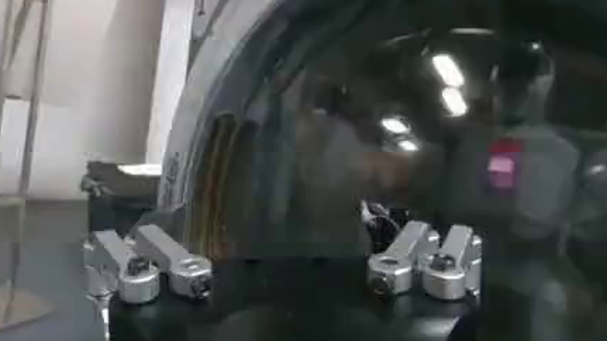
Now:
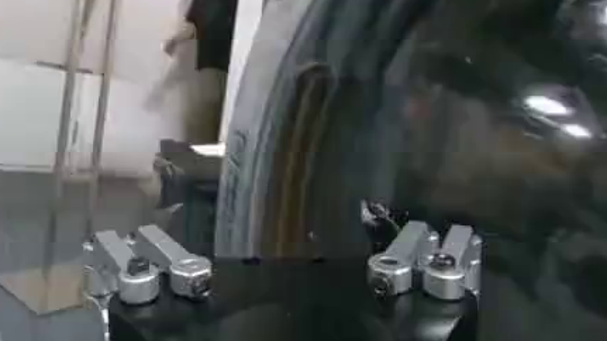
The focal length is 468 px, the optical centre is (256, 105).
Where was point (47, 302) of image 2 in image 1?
out of view
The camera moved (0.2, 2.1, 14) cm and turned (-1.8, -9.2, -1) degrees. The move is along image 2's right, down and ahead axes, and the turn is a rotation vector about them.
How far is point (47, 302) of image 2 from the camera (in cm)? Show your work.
Same point in image 1: out of view, so can't triangulate
Estimated depth ≈ 128.6 cm
